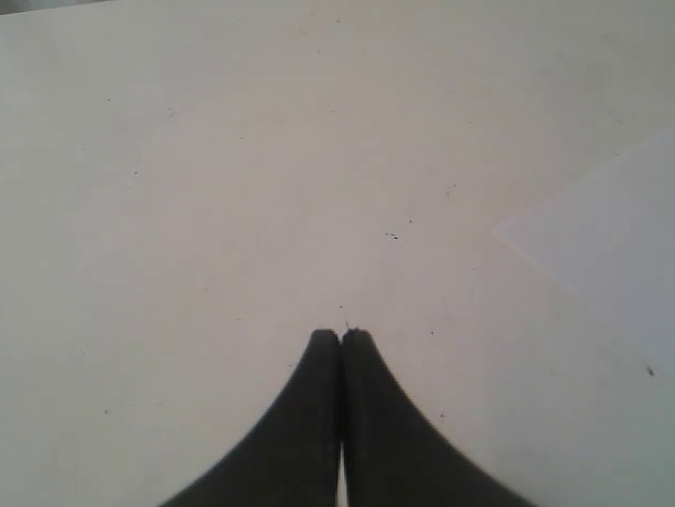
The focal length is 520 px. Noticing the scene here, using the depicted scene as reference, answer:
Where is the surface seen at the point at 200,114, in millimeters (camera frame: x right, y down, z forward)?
(-81, -82, 306)

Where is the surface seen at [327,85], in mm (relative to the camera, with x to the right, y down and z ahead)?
(-6, -103, 317)

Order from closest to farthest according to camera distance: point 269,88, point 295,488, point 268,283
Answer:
point 295,488 < point 268,283 < point 269,88

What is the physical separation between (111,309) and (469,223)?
16.5 centimetres

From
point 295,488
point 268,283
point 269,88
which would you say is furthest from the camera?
point 269,88

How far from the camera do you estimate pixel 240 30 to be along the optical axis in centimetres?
36.0

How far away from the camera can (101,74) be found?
0.334m

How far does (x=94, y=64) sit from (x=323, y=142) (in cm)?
17.7

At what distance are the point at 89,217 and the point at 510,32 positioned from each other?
0.279m

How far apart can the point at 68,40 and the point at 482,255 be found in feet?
1.017

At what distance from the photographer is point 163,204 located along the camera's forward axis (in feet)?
0.867

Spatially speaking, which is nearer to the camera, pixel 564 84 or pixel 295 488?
pixel 295 488

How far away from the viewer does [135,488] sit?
184 millimetres

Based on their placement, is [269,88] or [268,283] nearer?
[268,283]

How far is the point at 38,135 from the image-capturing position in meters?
0.288

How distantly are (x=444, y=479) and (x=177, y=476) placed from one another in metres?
0.145

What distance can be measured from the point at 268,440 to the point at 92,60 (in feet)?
1.139

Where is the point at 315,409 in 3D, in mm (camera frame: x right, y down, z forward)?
(-4, 24, 83)

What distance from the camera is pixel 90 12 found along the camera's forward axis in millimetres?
381

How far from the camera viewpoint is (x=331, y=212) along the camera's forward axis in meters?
0.254

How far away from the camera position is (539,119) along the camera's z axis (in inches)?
11.11

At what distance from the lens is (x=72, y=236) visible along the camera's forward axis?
0.821ft
